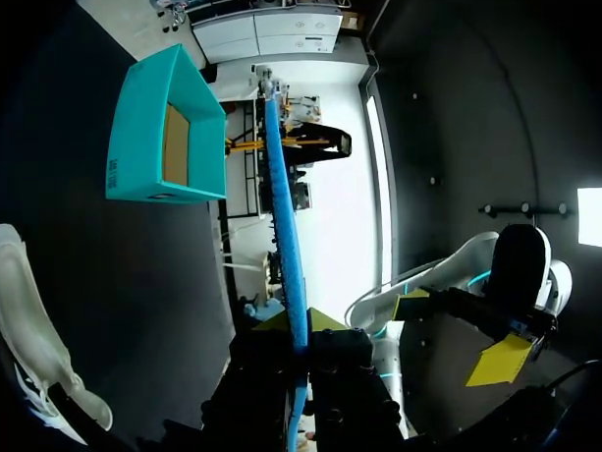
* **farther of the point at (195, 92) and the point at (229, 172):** The point at (229, 172)
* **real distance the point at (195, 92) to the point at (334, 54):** 3.22 m
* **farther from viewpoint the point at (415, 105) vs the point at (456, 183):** The point at (415, 105)
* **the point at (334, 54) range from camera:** 2.44 m
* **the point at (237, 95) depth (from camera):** 2.28 m
